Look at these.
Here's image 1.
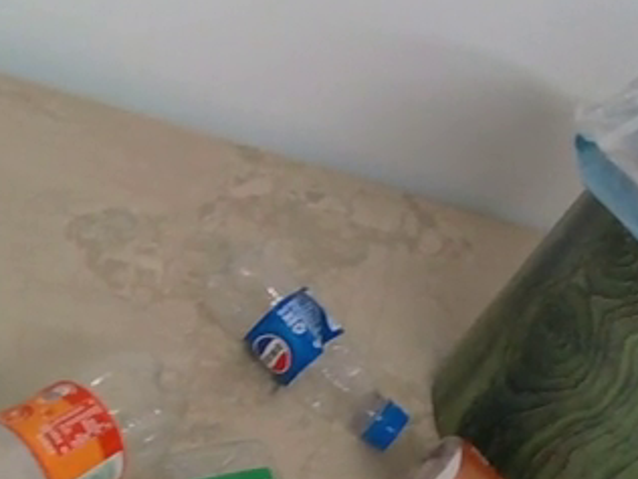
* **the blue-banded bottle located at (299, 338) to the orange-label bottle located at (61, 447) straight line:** 17 cm.
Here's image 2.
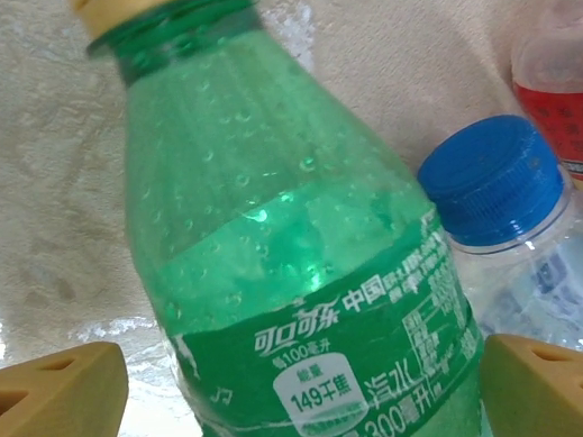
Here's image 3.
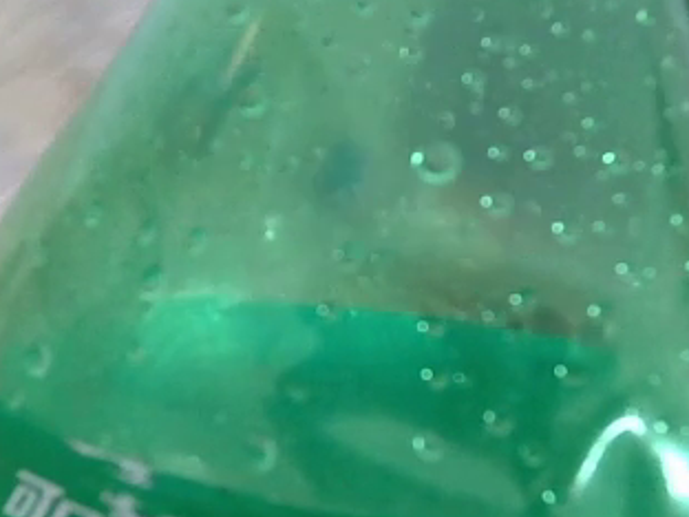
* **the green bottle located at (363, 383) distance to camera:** 5 cm.
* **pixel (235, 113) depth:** 7 cm.
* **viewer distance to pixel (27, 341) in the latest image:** 6 cm.
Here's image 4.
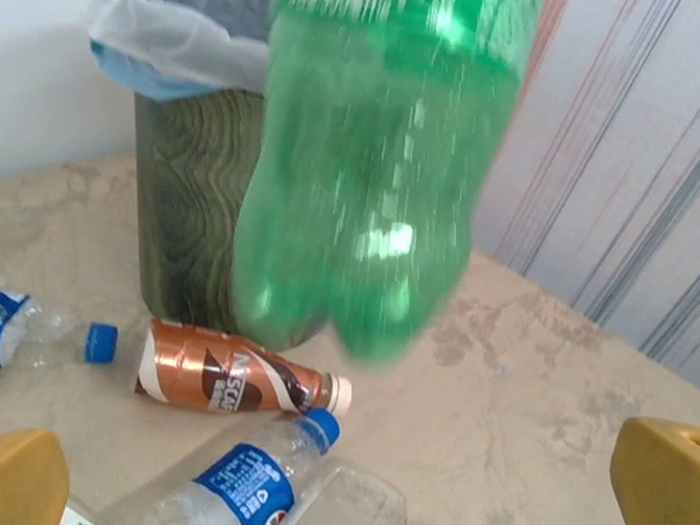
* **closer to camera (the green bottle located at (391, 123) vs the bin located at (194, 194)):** The green bottle.
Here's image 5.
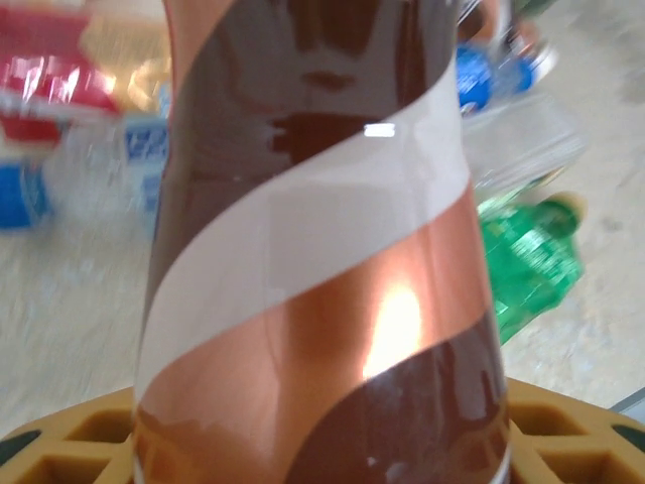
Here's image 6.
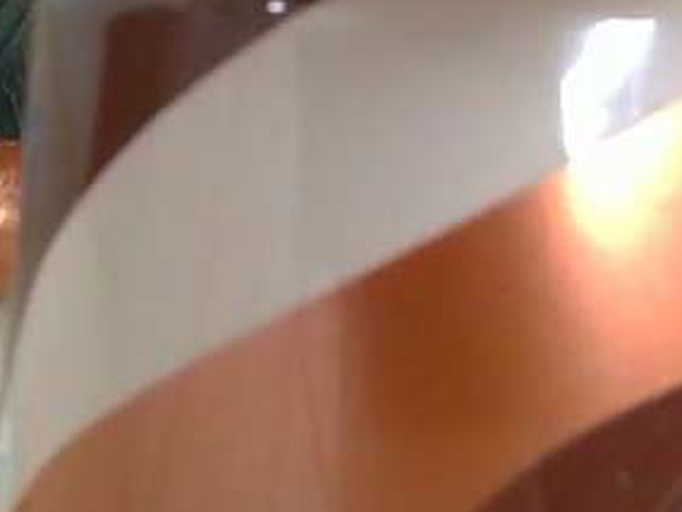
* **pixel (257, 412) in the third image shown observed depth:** 5 cm.
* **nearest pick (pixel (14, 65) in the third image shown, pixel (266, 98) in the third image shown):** Pixel (266, 98) in the third image shown.
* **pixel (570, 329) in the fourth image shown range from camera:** 63 cm.
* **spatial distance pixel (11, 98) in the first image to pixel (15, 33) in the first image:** 6 cm.
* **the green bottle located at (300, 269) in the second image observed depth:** 6 cm.
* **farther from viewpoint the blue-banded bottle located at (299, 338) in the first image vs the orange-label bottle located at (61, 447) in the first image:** The blue-banded bottle.
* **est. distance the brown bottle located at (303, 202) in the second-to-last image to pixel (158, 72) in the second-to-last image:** 17 cm.
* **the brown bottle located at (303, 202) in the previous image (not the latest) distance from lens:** 6 cm.
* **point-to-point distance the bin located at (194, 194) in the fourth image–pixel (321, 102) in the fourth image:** 28 cm.
